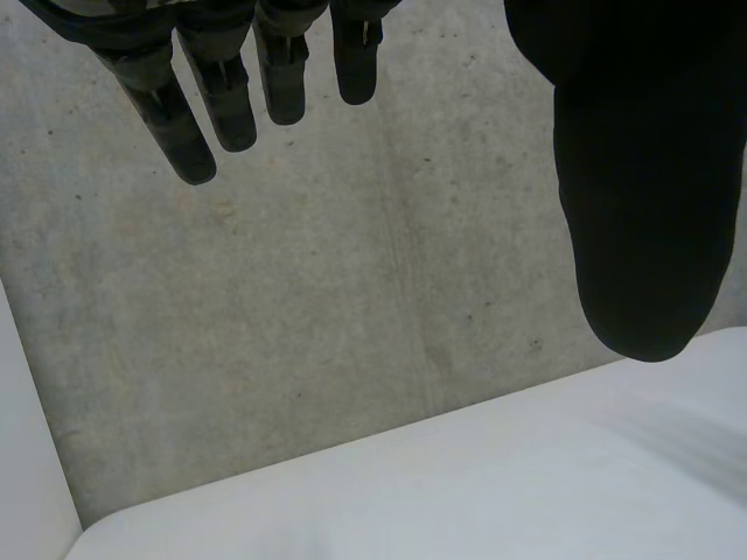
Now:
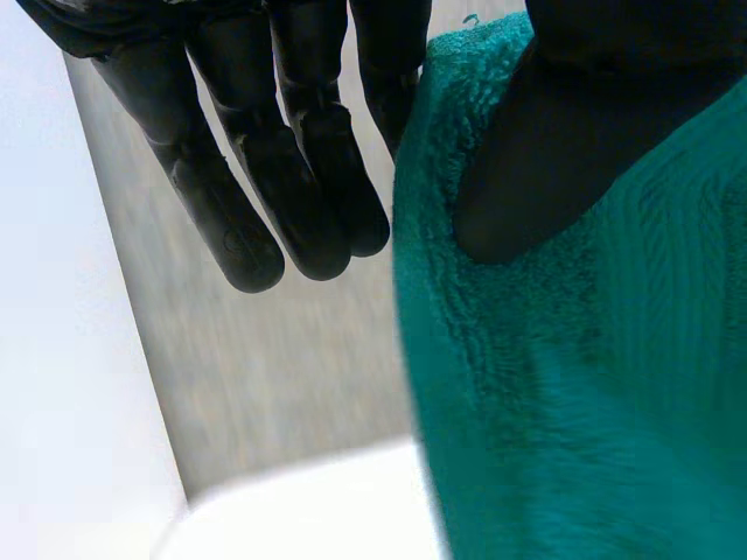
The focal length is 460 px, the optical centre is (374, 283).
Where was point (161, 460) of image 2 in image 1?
[51, 489]
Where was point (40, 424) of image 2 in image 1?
out of view
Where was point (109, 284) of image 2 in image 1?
out of view
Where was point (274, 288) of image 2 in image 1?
hidden
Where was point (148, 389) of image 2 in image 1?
[38, 420]
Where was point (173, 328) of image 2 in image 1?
[65, 359]
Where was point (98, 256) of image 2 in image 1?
out of view
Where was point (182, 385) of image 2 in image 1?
[76, 414]
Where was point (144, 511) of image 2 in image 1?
[27, 544]
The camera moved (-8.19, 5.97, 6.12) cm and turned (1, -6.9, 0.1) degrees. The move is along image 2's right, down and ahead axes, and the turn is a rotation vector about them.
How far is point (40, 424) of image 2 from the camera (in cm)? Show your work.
In image 1: out of view, so can't triangulate
Depth by eye ≈ 42.8 cm
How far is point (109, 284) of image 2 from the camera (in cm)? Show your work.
In image 1: out of view, so can't triangulate
Depth by eye ≈ 59.1 cm
